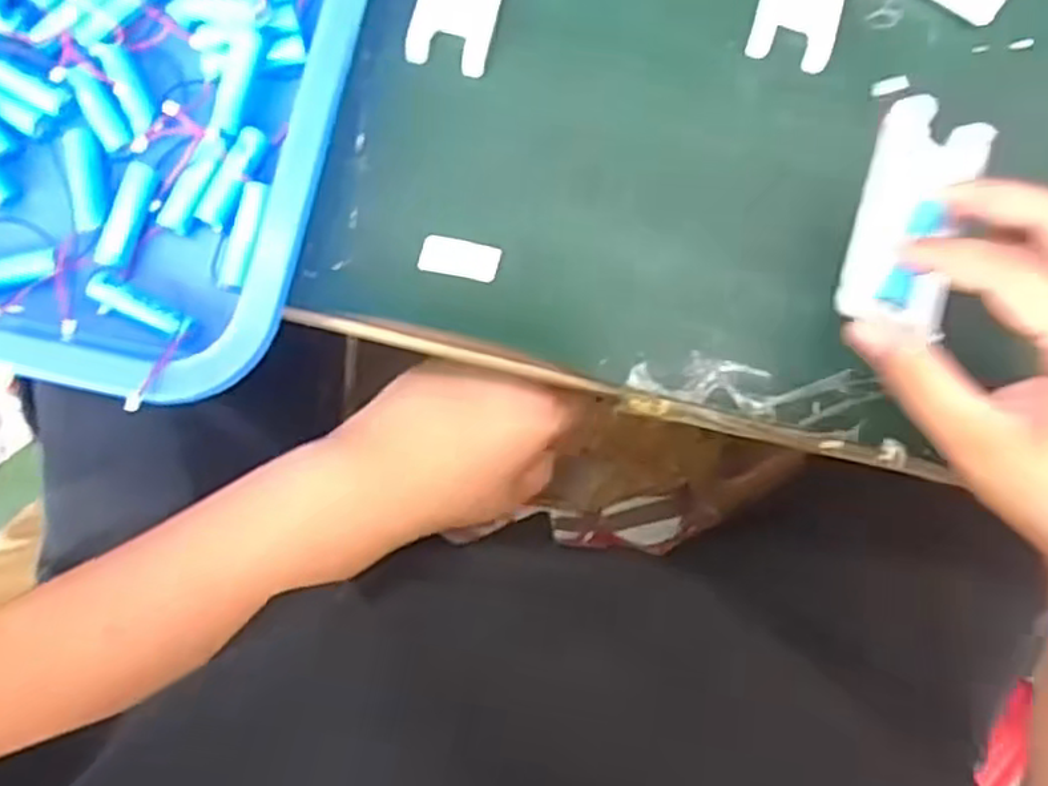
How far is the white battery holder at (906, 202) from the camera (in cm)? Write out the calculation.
Edges: (925, 93), (865, 317)
True size ≈ 9.8 cm
Size in pixels = √((925 − 865)² + (317 − 93)²) = 232 px
Focal length ≈ 850 px
Distance from the camera = focal length × true size / size in pixels = 850 × 9.8 / 232 = 35.9 cm
